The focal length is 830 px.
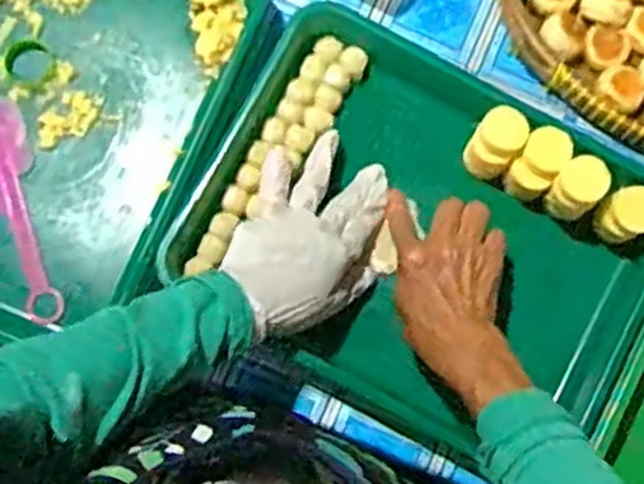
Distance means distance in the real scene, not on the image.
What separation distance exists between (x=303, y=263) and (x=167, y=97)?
20.6cm

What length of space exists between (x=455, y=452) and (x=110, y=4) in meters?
0.468

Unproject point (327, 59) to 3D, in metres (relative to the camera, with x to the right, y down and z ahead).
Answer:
(0.005, -0.151, 0.699)

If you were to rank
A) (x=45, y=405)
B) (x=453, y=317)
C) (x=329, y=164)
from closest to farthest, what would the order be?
(x=45, y=405) < (x=453, y=317) < (x=329, y=164)

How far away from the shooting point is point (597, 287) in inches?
26.55

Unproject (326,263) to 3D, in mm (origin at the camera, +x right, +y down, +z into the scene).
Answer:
(3, 16, 610)

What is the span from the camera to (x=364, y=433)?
661 millimetres

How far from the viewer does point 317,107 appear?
0.696m

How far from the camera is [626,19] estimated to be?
70.7cm

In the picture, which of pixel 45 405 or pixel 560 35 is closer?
pixel 45 405

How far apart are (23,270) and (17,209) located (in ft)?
0.164

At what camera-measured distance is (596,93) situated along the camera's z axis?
2.267 ft

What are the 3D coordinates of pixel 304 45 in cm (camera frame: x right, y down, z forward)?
(-1.4, -16.2, 69.5)

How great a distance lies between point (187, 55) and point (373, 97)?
0.161 m

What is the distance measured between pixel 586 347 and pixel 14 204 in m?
0.474

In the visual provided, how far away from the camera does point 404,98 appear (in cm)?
69.7

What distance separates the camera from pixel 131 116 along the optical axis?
704 mm

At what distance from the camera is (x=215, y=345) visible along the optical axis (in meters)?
0.540

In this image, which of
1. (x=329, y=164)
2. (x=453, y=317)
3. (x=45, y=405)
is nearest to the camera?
(x=45, y=405)

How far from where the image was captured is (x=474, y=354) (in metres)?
0.564

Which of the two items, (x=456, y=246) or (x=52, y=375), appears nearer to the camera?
(x=52, y=375)

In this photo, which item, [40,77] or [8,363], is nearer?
[8,363]

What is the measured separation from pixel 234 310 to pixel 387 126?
0.765 feet
